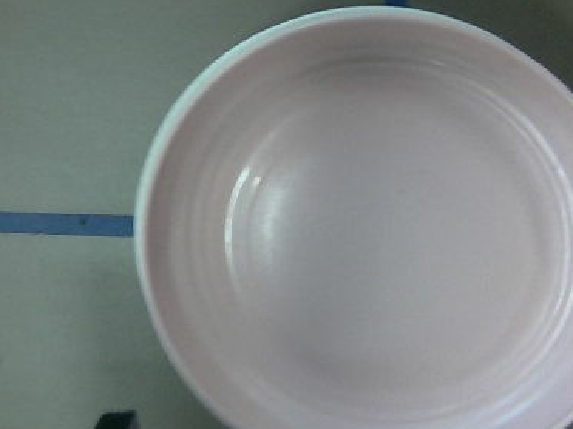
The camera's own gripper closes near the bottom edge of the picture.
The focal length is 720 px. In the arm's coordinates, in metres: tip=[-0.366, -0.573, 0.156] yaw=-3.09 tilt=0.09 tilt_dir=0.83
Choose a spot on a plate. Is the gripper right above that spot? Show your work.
Plate: at (389, 246)
Where the gripper would land: (353, 231)
Offset right in the image ≈ 0.016 m
Offset up in the image ≈ -0.007 m
Image right, in the arm's axes = (cos(yaw), sin(yaw)) = (cos(-3.09), sin(-3.09)) = (-0.999, -0.052)
Image up, in the arm's axes = (-sin(yaw), cos(yaw)) = (0.052, -0.999)
Move = offset right × image right + offset up × image up = 0.016 × (-0.999, -0.052) + (-0.007) × (0.052, -0.999) = (-0.016, 0.006) m
Goal = tip + move = (-0.366, -0.573) + (-0.016, 0.006) = (-0.382, -0.567) m
Length of the move = √((-0.016)² + 0.006²) = 0.017 m
Lined up (within 0.02 m)? 0.017 < 0.02, so yes
